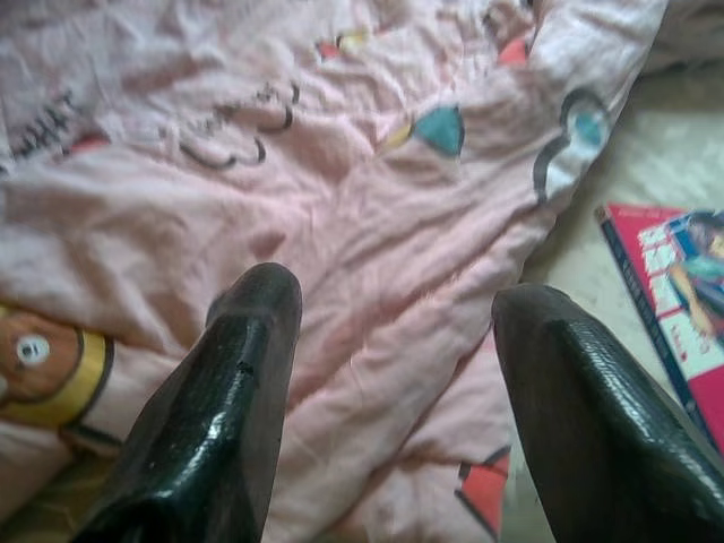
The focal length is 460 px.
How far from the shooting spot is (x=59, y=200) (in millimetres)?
230

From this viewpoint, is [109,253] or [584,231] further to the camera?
[584,231]

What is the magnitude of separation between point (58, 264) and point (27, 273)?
0.013 metres

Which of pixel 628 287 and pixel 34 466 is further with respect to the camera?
pixel 628 287

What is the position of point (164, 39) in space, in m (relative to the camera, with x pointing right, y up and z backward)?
(-0.172, 0.195, -0.380)

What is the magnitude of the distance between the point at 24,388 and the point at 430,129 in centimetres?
25.3

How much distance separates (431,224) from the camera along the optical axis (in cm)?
26.1

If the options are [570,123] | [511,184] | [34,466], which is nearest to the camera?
[34,466]

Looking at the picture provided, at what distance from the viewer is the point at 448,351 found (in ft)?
0.744

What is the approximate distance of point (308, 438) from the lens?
0.196 m

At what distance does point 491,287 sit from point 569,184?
4.44 inches

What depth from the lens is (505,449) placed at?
216mm

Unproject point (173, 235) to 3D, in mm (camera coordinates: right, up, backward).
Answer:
(-101, 18, -236)

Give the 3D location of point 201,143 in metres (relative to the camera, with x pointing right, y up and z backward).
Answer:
(-0.109, 0.084, -0.297)

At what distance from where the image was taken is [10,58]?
13.47 inches

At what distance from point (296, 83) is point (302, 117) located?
0.054 meters

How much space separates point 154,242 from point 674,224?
0.379 metres

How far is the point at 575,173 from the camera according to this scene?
1.039 ft

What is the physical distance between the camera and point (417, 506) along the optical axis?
0.647ft

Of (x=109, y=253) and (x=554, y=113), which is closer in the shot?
(x=109, y=253)

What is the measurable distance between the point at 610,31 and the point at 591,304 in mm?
223

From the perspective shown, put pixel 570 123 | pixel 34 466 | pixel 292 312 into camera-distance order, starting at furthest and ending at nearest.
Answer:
pixel 570 123 → pixel 34 466 → pixel 292 312

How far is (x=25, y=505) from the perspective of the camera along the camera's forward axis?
21.1 centimetres
